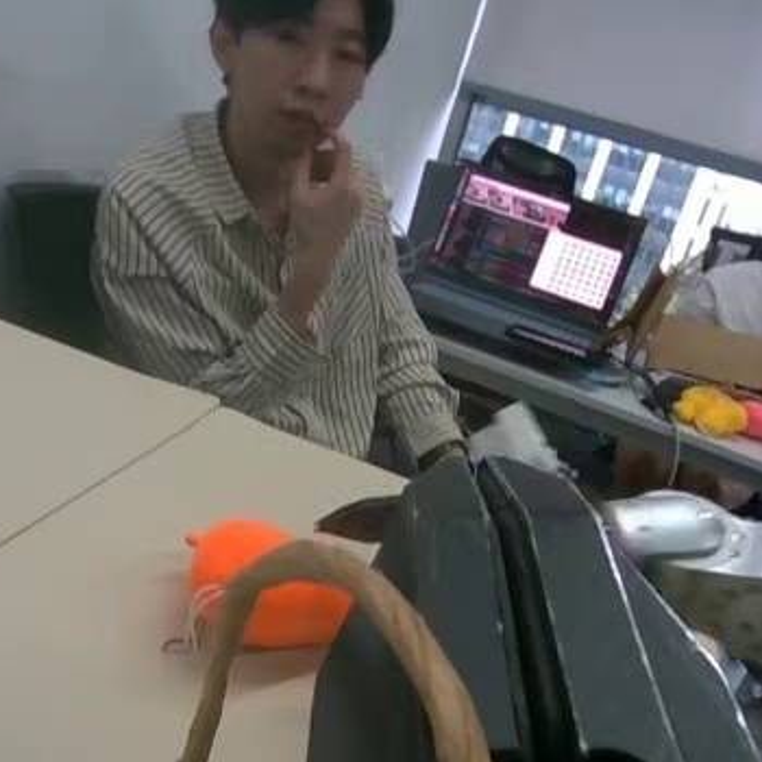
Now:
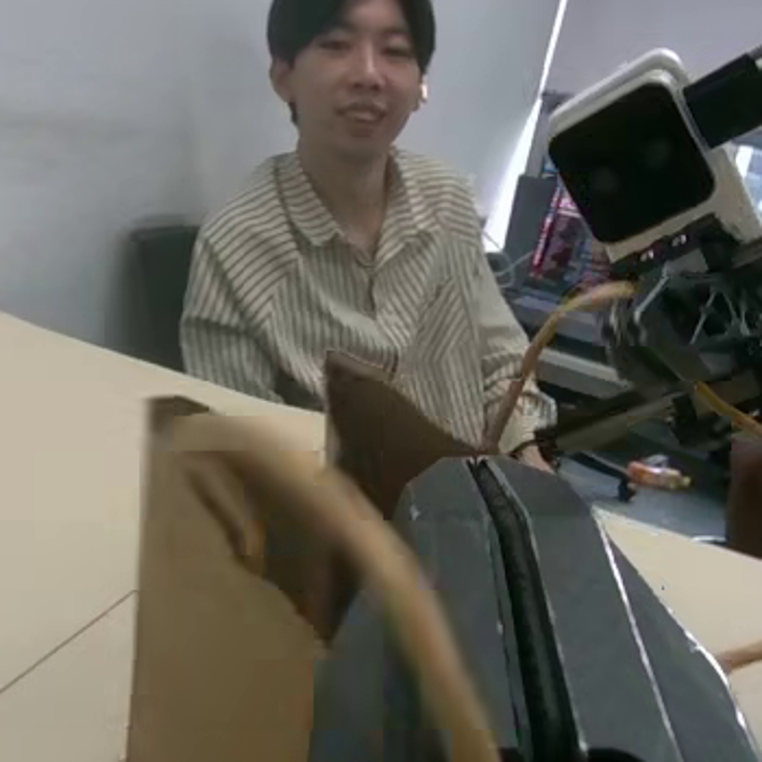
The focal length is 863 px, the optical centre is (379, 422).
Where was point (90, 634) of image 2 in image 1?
out of view
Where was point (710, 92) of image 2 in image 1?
moved
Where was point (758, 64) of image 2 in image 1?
moved
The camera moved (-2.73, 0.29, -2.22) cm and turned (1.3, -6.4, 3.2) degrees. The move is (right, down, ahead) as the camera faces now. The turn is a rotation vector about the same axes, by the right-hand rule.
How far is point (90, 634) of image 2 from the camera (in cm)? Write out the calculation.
In image 1: out of view, so can't triangulate
Depth ≈ 44.1 cm
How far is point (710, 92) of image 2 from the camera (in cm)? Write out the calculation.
In image 1: it moved, so can't triangulate
Depth ≈ 25.3 cm
